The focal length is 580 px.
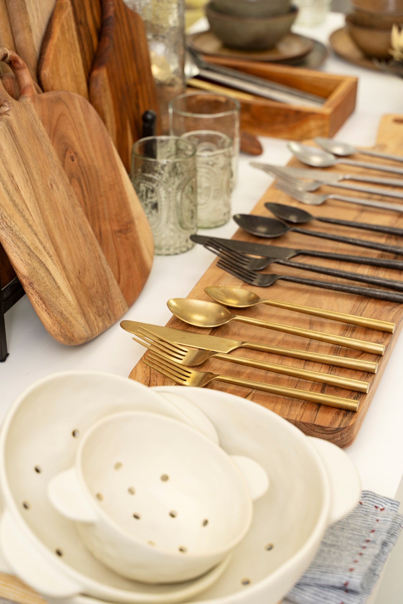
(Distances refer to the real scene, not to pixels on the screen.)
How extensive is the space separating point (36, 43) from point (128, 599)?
57cm

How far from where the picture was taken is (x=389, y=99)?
121 cm

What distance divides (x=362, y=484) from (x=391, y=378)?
152mm

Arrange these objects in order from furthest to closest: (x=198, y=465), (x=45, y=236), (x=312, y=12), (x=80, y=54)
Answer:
1. (x=312, y=12)
2. (x=80, y=54)
3. (x=45, y=236)
4. (x=198, y=465)

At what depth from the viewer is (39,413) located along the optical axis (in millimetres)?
349

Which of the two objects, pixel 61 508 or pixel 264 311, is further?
pixel 264 311

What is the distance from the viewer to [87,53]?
2.36 feet

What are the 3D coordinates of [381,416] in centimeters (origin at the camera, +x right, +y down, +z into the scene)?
(16, 10, 53)

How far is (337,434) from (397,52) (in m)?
0.91

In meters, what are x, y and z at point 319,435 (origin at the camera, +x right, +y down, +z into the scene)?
(0.10, 0.11, 0.49)

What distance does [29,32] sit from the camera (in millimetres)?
604

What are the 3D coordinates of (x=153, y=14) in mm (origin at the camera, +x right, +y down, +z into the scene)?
(-70, -424, 858)

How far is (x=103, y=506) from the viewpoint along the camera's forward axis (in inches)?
13.4

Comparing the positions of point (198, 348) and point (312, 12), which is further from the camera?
point (312, 12)

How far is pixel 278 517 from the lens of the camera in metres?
0.33

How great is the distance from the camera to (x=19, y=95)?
576 mm

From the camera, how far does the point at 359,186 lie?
2.79 ft

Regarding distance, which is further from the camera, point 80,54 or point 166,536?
point 80,54

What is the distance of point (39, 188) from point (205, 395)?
277 millimetres

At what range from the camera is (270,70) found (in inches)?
45.4

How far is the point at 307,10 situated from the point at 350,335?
1.33m

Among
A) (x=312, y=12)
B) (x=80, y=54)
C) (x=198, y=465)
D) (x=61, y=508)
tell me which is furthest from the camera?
(x=312, y=12)

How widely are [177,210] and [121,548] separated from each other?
474 millimetres
